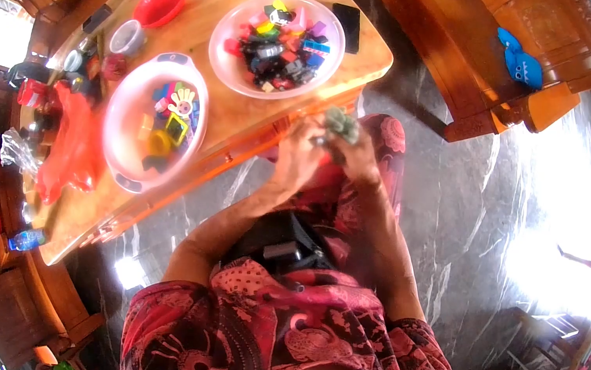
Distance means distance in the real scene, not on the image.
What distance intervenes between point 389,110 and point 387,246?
0.904 m

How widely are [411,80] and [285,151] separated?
3.564ft

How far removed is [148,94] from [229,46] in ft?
0.755

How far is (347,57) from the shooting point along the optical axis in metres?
0.527

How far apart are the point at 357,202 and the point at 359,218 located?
32 millimetres

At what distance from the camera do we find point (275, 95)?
44.3cm

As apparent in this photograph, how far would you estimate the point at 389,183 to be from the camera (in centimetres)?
42.9

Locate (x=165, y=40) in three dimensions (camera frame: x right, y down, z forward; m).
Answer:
(-0.382, -0.439, 0.547)

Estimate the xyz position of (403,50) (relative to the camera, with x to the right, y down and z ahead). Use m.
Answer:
(0.583, -0.738, 1.063)

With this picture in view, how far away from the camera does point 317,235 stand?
0.398 m

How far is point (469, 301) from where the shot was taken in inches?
44.84

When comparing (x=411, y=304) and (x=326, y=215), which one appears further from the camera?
(x=326, y=215)

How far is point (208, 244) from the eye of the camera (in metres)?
0.345

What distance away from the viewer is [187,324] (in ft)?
0.611

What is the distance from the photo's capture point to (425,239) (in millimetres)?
1105

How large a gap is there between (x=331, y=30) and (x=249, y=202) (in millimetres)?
416

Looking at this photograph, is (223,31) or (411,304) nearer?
(411,304)

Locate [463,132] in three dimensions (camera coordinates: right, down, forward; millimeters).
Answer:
(817, -270, 950)

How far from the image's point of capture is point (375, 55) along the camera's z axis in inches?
20.62

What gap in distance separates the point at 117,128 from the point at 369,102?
1.051 metres
